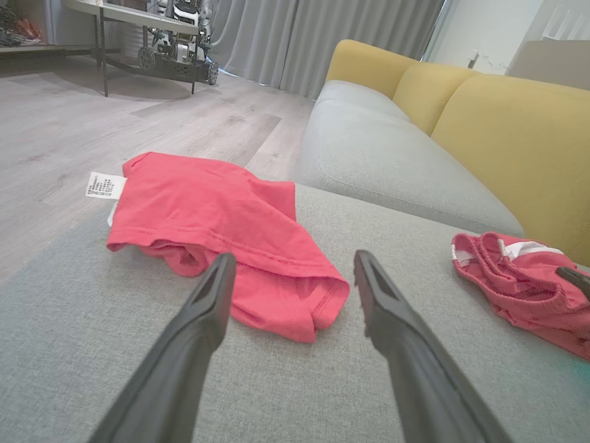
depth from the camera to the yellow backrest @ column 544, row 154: 0.8 metres
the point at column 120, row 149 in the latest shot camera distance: 1.2 metres
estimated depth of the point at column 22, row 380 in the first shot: 0.2 metres
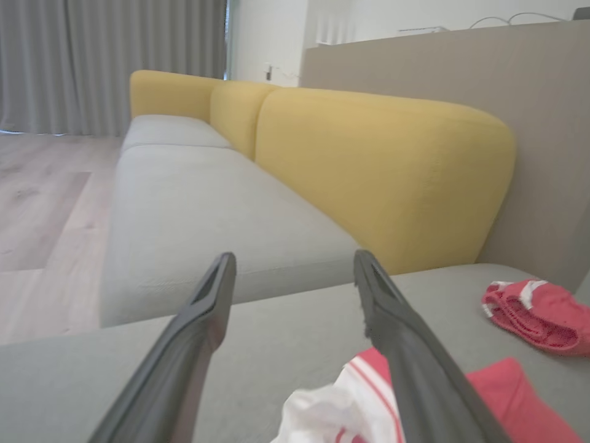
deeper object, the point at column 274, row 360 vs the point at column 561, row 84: The point at column 561, row 84
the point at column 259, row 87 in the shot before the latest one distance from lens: 3.0 metres
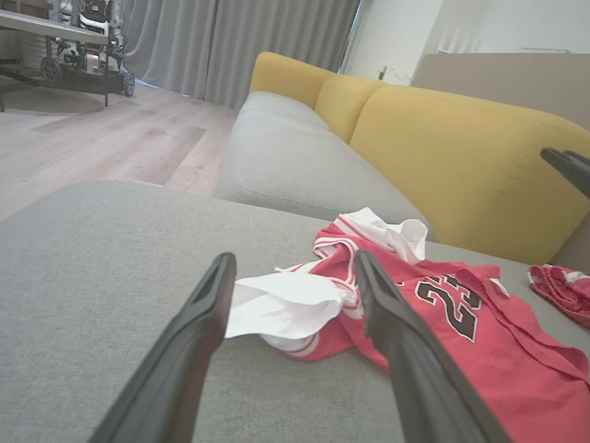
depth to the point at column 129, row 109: 2.0 metres
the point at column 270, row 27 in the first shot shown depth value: 2.9 metres
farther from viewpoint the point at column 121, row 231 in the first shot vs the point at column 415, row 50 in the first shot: The point at column 415, row 50 in the first shot
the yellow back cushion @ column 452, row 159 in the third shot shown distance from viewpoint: 0.8 metres
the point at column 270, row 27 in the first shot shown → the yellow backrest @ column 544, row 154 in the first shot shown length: 2.9 metres
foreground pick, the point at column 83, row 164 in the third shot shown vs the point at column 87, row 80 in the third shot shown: The point at column 83, row 164 in the third shot shown
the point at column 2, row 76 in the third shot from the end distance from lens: 1.5 metres
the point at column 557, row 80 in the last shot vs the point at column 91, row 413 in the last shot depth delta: 0.7 metres
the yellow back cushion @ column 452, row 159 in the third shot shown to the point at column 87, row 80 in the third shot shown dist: 2.4 metres
